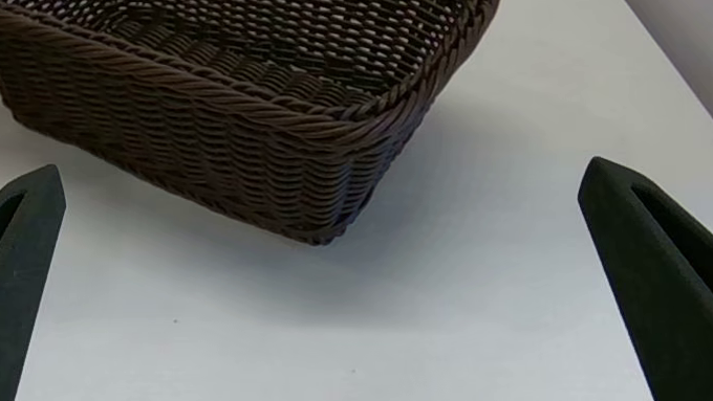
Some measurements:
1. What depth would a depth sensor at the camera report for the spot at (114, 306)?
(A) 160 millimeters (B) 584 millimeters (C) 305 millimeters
C
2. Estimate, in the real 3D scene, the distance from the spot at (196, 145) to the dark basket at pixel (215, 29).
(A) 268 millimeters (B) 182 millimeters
B
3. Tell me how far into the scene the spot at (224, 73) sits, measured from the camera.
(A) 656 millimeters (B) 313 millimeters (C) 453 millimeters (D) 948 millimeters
C
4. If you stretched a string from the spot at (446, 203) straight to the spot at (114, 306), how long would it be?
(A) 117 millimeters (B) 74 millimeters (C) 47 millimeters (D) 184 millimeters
D
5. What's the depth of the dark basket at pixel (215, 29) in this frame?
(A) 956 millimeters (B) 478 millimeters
B
